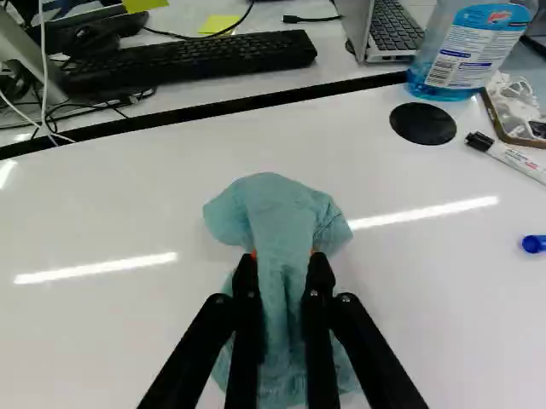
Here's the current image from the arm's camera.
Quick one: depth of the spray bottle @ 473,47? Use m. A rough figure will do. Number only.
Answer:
0.24
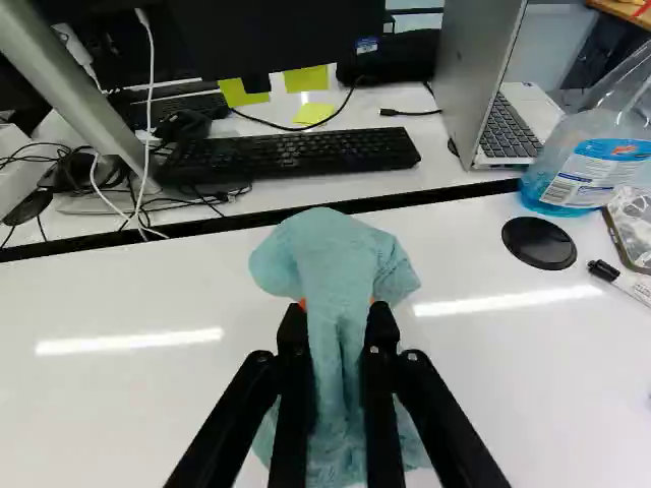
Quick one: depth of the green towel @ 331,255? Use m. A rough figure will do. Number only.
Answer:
0.14
